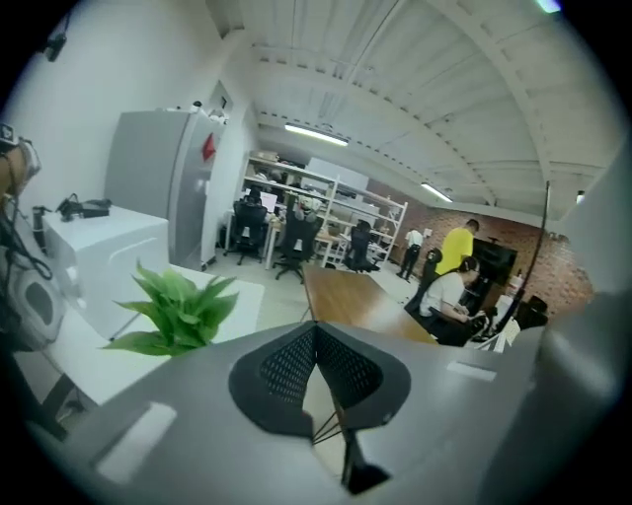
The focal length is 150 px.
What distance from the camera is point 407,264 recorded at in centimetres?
379.1

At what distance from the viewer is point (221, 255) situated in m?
2.33

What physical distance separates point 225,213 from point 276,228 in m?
1.13

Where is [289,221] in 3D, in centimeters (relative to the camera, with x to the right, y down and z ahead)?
(-35.0, -39.8, 194.6)

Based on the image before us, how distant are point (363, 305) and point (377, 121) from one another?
2981mm

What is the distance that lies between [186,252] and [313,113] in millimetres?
3093

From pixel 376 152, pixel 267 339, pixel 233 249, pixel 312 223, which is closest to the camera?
pixel 267 339

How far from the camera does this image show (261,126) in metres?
2.63

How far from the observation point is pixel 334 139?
223.2 cm

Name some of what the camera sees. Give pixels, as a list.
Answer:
- plant (178, 310)

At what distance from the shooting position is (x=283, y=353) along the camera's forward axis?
0.232 ft

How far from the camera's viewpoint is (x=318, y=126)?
264.4cm

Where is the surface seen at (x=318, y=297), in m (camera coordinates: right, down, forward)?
(0.012, 0.235, 0.736)

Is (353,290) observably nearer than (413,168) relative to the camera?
Yes

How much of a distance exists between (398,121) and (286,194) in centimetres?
250.9

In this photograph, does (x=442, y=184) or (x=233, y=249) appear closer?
(x=233, y=249)

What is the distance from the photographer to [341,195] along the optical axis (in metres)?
3.64

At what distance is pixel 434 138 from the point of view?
5.994 feet
